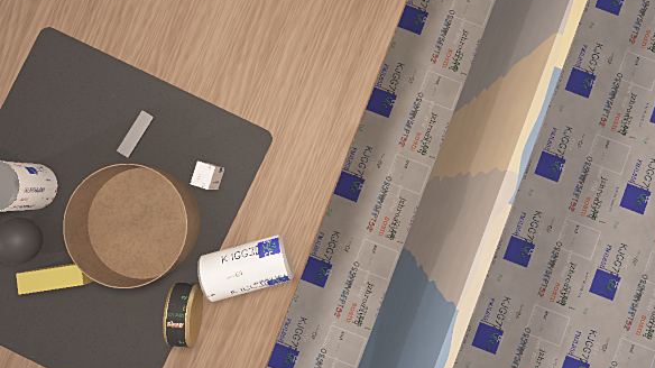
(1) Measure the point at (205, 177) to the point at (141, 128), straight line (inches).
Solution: 6 inches.
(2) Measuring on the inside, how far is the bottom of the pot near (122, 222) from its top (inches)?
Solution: 3 inches.
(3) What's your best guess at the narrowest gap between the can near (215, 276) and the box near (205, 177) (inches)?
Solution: 3 inches.
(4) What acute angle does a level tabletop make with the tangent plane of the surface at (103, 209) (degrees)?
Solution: 0°.
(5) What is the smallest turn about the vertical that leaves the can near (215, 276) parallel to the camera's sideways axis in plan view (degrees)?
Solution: 15°.
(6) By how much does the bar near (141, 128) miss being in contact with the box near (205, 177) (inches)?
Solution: 4 inches.
